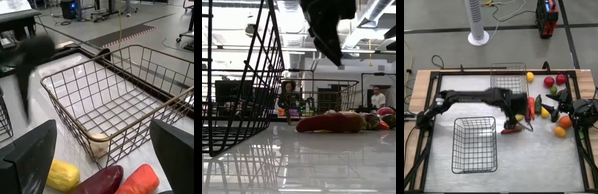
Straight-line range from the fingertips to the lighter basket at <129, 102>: 38.7 centimetres.
